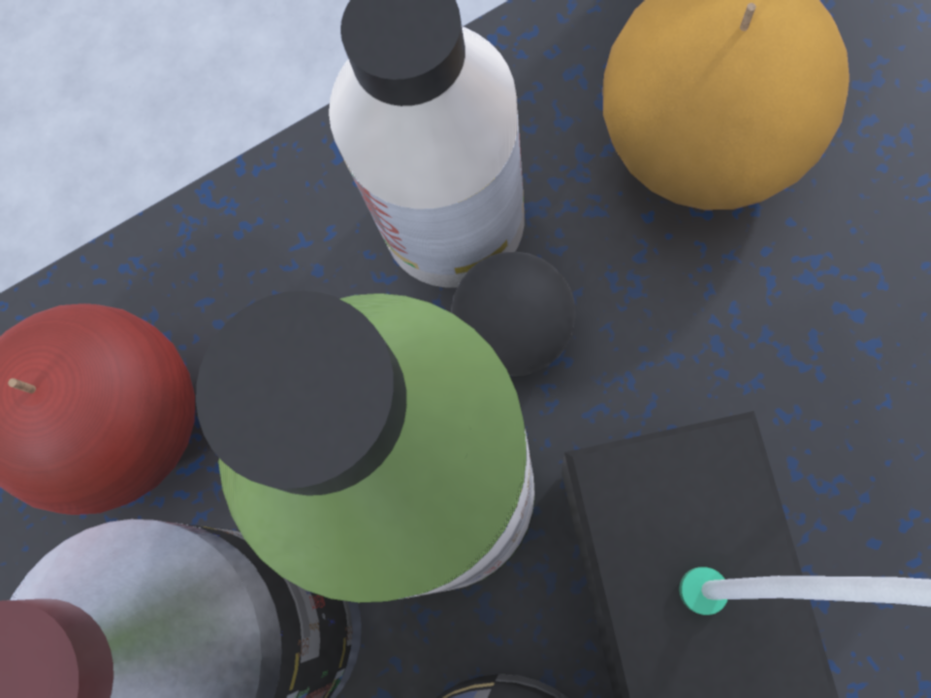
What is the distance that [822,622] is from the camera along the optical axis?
0.295 metres

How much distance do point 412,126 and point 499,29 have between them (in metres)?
0.145

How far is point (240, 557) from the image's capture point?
218mm

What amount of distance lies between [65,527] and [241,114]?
3.269 feet

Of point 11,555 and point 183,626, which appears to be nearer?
point 183,626

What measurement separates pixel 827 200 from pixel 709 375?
0.081 m

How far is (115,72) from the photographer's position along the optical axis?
1264 mm

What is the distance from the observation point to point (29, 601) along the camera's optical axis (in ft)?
0.533

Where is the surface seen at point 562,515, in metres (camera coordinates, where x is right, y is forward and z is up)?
(0.034, 0.311, -0.058)

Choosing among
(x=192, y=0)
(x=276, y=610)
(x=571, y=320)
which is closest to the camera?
(x=276, y=610)

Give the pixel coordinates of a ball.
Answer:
[518, 309]

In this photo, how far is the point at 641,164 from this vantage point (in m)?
0.297

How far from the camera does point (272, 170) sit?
35.3 centimetres

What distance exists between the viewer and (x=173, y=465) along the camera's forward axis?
0.992 ft

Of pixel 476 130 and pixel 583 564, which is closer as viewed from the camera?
pixel 476 130

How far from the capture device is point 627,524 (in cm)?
25.0

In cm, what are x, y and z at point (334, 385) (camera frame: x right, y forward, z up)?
(-1.9, 13.2, -0.5)

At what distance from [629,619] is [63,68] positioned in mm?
1292
